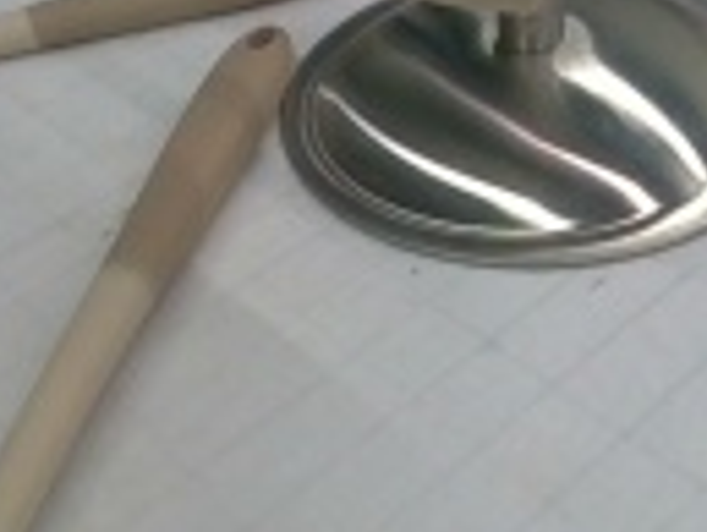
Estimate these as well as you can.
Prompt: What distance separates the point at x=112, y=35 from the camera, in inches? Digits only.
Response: 15.9

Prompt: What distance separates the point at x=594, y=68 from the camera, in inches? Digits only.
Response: 13.4

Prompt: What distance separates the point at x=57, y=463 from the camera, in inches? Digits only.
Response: 10.0

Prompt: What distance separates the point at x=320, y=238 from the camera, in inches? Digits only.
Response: 12.3

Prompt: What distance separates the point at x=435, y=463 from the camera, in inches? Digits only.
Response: 10.1

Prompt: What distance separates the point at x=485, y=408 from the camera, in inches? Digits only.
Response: 10.5

